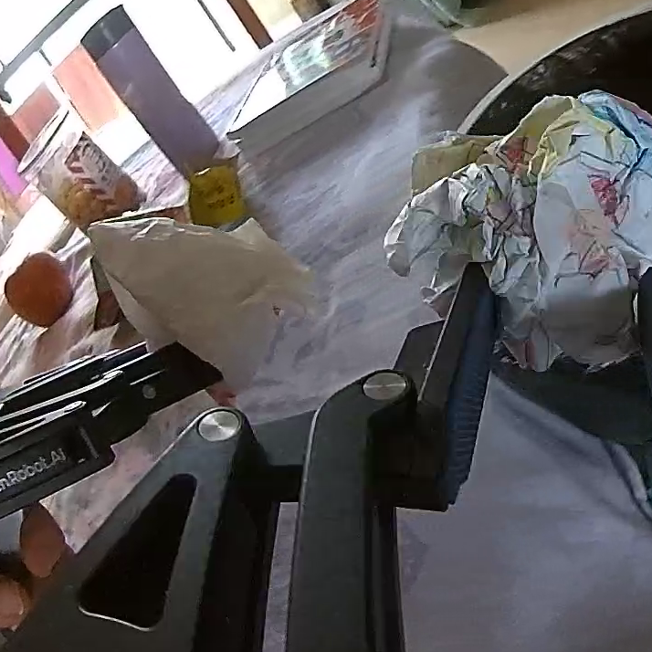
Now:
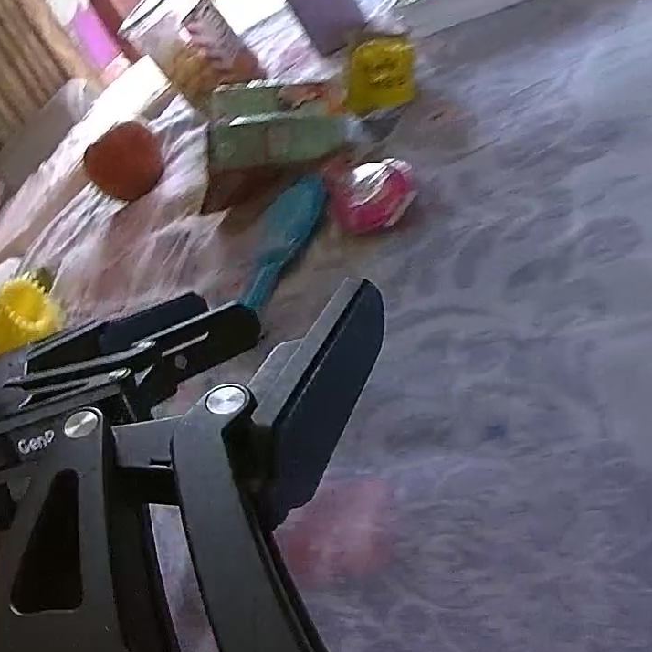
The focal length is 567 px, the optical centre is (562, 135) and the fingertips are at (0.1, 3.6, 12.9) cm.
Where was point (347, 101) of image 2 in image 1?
[195, 221]
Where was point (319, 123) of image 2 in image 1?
[181, 238]
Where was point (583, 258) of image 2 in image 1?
[333, 334]
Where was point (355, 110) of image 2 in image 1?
[207, 225]
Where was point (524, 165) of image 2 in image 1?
[307, 263]
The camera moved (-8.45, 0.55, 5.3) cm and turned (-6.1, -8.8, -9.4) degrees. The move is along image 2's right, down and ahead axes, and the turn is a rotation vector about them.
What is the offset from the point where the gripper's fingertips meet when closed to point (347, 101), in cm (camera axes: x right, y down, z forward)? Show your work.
Match in image 1: (195, 221)
Lens distortion: too large to triangulate
Estimated depth ~ 34.4 cm
Right of the camera ~ -13.8 cm
Down from the camera ~ -2.2 cm
Offset = (right, down, depth) - fingertips = (-13.8, -2.2, 34.4) - (0.1, 3.6, 12.9) = (-13.9, -5.8, 21.5) cm
Would closing now pinch that exact spot? no
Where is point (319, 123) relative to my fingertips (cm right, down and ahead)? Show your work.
Match in image 1: (181, 238)
Lens distortion: too large to triangulate
Estimated depth ~ 31.8 cm
Right of the camera ~ -14.6 cm
Down from the camera ~ -0.7 cm
Offset = (right, down, depth) - fingertips = (-14.6, -0.7, 31.8) - (0.1, 3.6, 12.9) = (-14.7, -4.3, 18.9) cm
Would closing now pinch that exact spot? no
